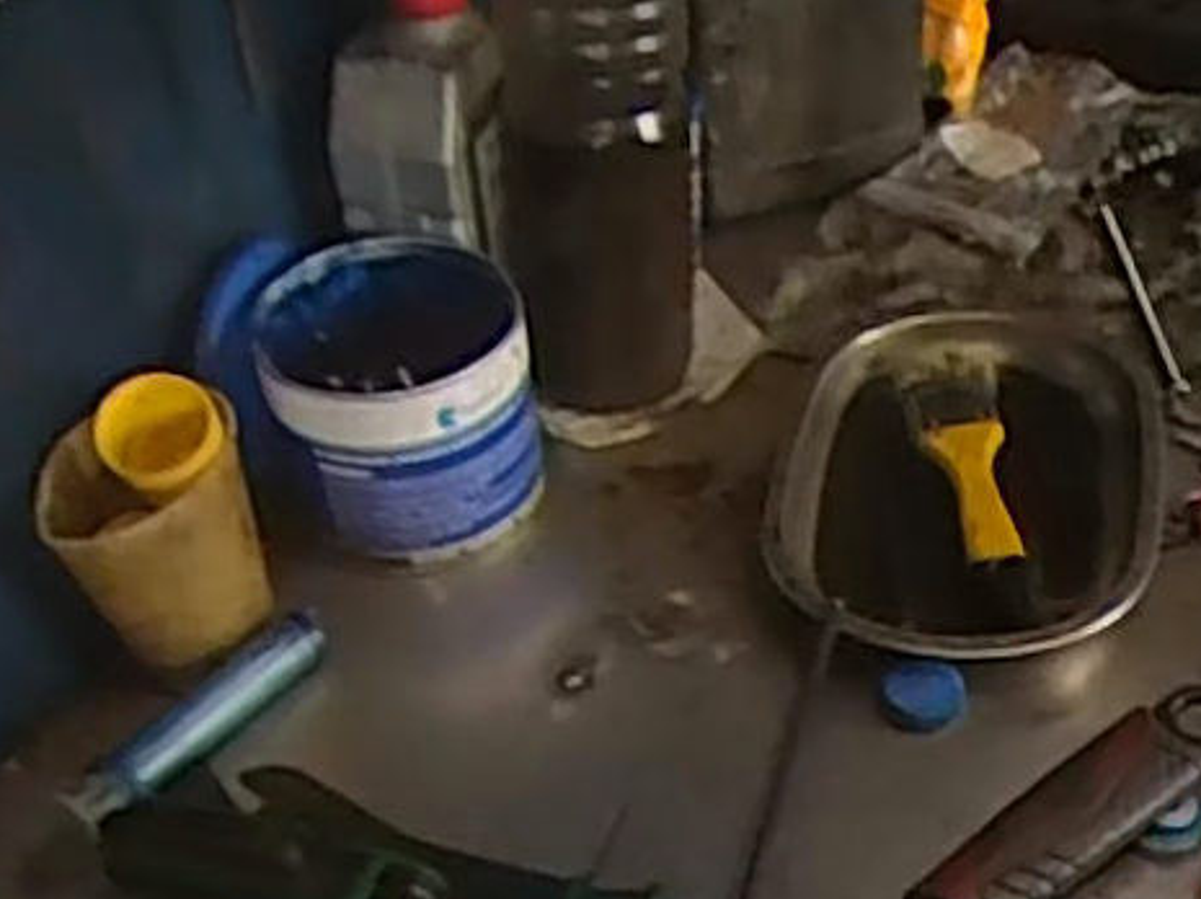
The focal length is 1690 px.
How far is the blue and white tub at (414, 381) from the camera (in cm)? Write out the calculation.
Opposite edges: (395, 237), (395, 562)
Real span across the view ≈ 13.2 cm
Span in the image = 562 - 237 = 325 px
Depth = focal length · real span / span in the image = 1690 · 13.2 / 325 = 68.6 cm
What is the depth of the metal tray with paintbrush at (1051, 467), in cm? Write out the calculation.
Opposite edges: (768, 485), (1166, 485)
Real span across the view ≈ 16.7 cm
Span in the image = 1166 - 768 = 398 px
Depth = focal length · real span / span in the image = 1690 · 16.7 / 398 = 70.9 cm
